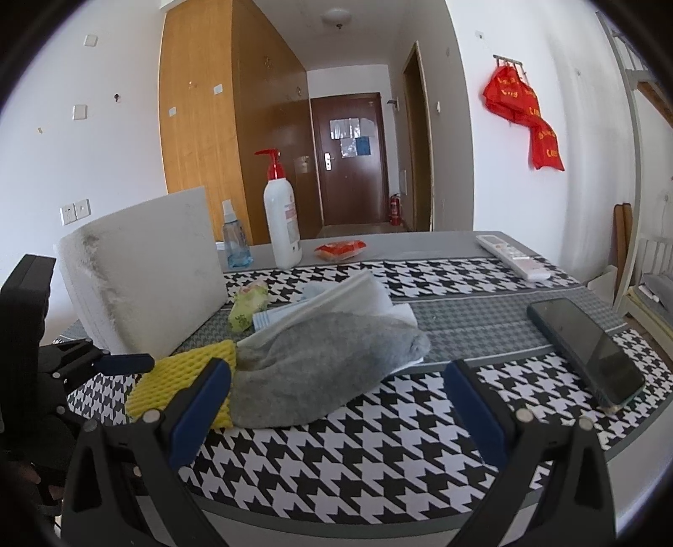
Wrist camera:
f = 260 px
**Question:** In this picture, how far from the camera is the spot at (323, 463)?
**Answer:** 130mm

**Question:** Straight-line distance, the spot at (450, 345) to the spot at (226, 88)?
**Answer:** 1652mm

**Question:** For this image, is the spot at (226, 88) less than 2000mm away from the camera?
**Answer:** yep

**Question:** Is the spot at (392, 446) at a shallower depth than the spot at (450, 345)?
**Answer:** yep

